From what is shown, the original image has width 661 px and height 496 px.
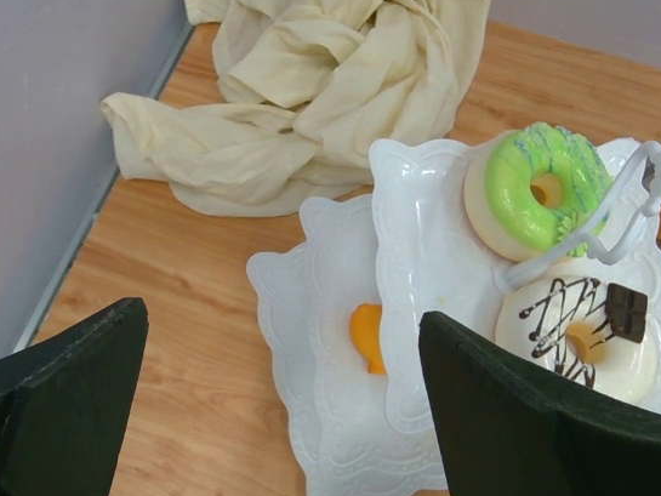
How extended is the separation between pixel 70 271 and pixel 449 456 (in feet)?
1.55

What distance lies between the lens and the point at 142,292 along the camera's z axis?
0.50 meters

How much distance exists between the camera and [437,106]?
1.637 ft

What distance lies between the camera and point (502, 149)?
0.26 meters

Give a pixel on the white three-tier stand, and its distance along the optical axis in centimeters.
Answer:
(422, 235), 26.8 centimeters

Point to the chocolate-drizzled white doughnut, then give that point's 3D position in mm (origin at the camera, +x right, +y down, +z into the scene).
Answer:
(586, 332), at (110, 37, 235)

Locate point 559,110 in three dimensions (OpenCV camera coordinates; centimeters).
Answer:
(26.4, -15.9, 63.2)

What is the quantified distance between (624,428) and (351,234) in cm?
29.7

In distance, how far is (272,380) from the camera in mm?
483

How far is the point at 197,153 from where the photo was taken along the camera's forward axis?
1.735 ft

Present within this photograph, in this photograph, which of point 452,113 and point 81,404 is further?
point 452,113

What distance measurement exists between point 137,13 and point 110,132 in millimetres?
129

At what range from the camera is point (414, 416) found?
23.3 centimetres

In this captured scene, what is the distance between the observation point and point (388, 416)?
23.1 centimetres

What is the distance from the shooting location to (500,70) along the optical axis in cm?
64.4

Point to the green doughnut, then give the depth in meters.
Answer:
[525,181], 0.252 meters

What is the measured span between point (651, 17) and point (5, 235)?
0.71 m

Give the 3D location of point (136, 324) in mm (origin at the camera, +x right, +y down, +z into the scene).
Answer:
(-52, 21, 137)

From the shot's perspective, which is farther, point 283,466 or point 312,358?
point 283,466

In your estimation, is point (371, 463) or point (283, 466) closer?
point (371, 463)
